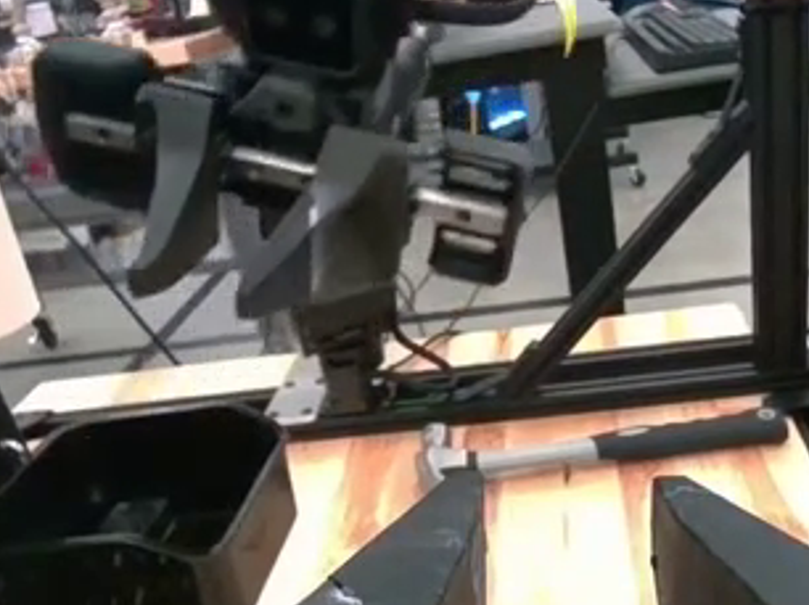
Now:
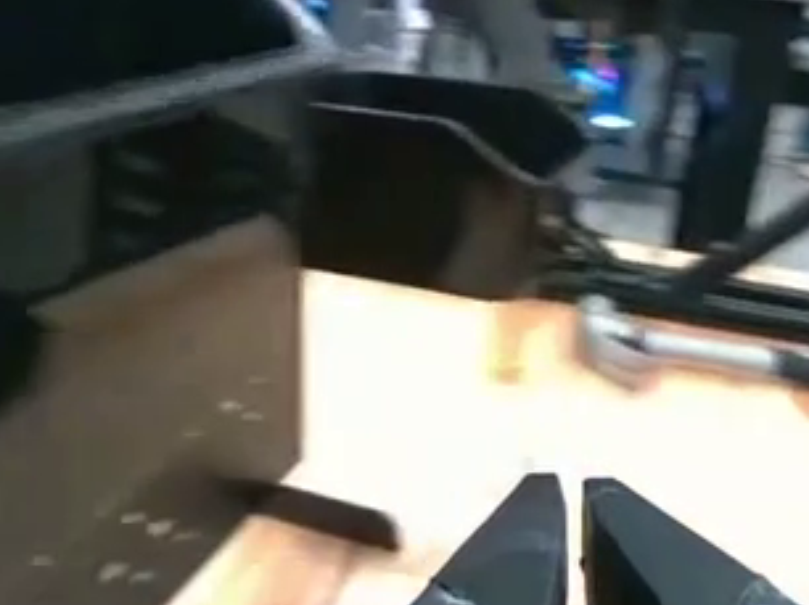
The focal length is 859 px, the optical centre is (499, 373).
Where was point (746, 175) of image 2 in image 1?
[606, 201]
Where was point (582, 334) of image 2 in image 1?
[425, 471]
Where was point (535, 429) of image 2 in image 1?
hidden
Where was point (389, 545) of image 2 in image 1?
out of view
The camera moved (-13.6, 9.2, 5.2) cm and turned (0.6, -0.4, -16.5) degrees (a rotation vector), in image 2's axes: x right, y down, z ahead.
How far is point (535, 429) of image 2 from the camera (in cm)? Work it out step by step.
Same point in image 1: hidden, so can't triangulate
Depth by eye ≈ 53.5 cm
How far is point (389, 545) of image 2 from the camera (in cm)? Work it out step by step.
Same point in image 1: out of view, so can't triangulate
Depth by eye ≈ 42.9 cm
